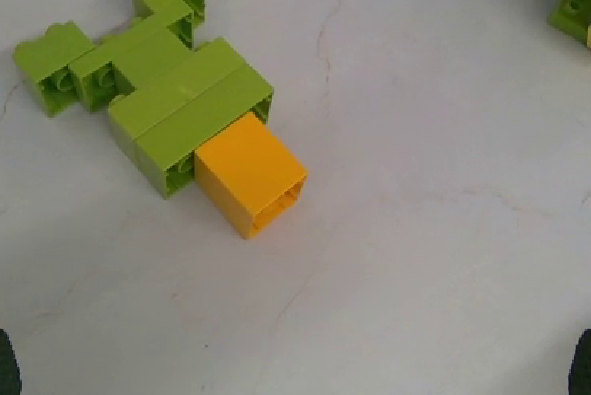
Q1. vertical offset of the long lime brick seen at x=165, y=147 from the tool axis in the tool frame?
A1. Go 32 millimetres down.

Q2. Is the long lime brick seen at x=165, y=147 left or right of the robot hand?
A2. Should be left.

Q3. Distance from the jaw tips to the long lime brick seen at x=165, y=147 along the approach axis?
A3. 145 millimetres ahead.

